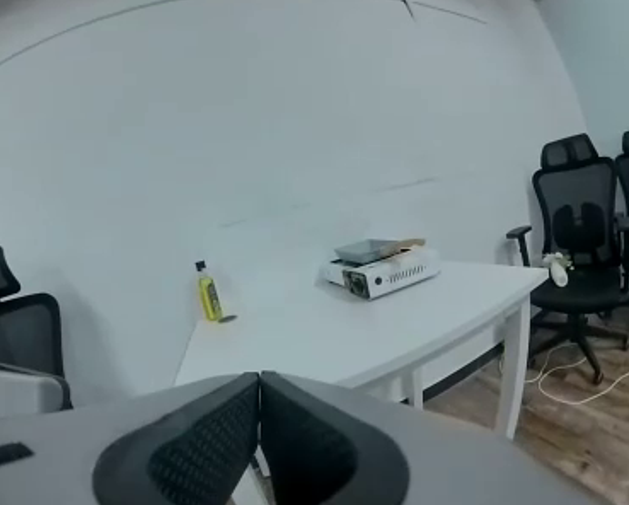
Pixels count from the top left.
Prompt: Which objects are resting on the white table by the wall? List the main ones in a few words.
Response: Yellow bottle, portable stove, grey pan

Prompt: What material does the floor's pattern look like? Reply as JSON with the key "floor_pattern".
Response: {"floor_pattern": "wood grain"}

Prompt: Are the camera and the spot at pixel [345, 87] less than 50cm apart? Reply YES or NO.
Response: NO

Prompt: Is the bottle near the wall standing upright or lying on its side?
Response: Standing upright

Prompt: Can you measure the stove at [382, 268] to the spot at pixel [217, 338], in centimeters?
Response: 50.1cm

Prompt: Distance of the stove at [382, 268] from the lens, in centimeters?
Response: 73.5cm

Prompt: Check if the spot at pixel [449, 36] is closer to camera than the spot at pixel [217, 338]. Reply YES or NO.
Response: NO

